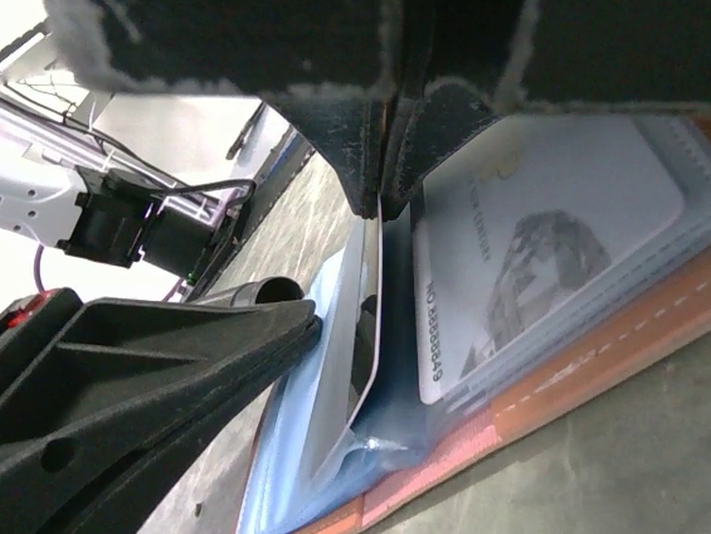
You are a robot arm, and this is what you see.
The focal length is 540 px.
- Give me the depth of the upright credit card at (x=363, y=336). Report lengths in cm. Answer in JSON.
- {"result_cm": 13.1}
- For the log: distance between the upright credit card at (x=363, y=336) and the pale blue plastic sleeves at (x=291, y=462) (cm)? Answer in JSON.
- {"result_cm": 4.4}
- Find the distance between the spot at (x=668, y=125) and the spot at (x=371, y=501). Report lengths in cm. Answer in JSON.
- {"result_cm": 8.8}
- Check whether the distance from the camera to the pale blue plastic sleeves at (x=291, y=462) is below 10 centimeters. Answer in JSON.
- {"result": false}
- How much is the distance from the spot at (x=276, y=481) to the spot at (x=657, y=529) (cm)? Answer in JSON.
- {"result_cm": 10.7}
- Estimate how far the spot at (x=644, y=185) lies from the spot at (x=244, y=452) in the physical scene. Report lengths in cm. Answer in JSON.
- {"result_cm": 18.0}
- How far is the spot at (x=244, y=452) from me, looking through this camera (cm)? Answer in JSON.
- {"result_cm": 21.0}
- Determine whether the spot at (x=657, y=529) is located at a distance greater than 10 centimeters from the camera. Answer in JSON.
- {"result": false}
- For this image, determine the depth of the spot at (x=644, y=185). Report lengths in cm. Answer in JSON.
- {"result_cm": 7.4}
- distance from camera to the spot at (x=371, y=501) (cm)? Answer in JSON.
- {"result_cm": 11.3}
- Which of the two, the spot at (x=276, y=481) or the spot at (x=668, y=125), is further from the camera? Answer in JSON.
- {"result": "spot at (x=276, y=481)"}
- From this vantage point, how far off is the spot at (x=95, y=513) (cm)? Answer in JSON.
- {"result_cm": 14.1}
